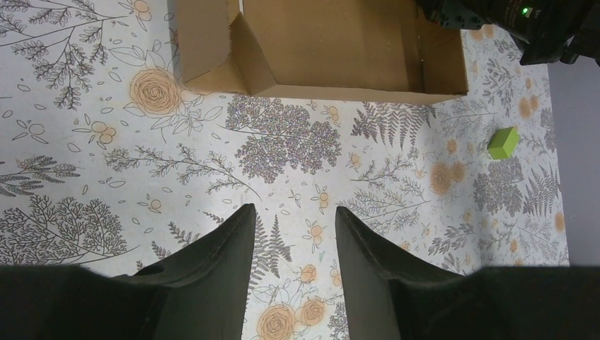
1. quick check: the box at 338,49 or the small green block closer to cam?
That would be the box.
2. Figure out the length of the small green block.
That's around 0.057 metres.
